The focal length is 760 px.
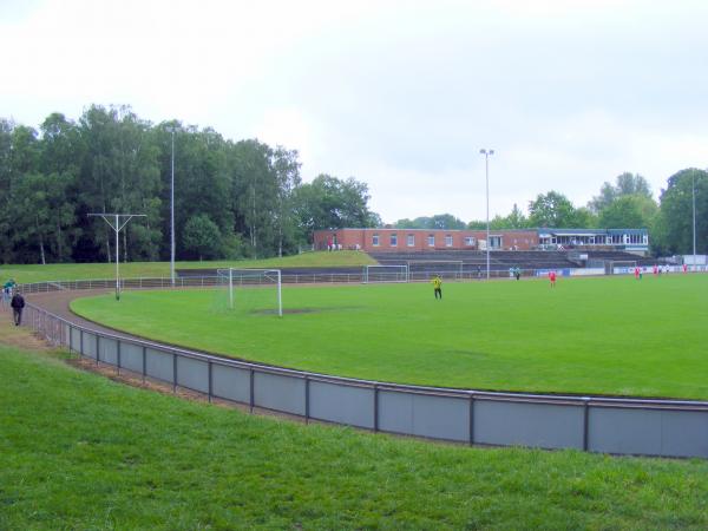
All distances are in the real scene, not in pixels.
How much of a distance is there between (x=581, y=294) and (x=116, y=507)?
49775mm

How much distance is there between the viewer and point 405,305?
44281 mm

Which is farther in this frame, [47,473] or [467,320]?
[467,320]

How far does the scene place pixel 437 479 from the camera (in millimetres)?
7516

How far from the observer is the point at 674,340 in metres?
25.8

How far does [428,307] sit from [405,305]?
2558 mm

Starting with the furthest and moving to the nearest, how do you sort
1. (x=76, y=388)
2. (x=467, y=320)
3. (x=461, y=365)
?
1. (x=467, y=320)
2. (x=461, y=365)
3. (x=76, y=388)

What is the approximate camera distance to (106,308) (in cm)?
4388

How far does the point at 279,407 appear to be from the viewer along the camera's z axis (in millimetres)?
12781

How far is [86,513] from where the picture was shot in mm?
6520

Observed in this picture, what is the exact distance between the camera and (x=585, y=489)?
704 centimetres

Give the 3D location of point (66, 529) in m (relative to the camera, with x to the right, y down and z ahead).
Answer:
(-2.32, 2.13, 6.11)

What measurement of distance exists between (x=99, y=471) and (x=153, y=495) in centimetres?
106

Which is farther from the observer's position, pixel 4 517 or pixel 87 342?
pixel 87 342

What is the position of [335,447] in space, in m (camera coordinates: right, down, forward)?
(-0.22, 2.15, 8.92)

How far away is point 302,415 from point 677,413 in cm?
570

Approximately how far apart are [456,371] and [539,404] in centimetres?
1015

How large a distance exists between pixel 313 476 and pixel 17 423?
15.0 feet

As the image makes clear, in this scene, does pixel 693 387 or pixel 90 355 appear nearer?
pixel 693 387

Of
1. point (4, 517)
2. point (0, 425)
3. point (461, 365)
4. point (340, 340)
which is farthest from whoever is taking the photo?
point (340, 340)

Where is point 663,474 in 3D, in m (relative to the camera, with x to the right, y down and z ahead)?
(3.10, 2.10, 7.57)

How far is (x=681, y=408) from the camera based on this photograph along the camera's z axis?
29.4 feet

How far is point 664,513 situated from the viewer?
6.39 m
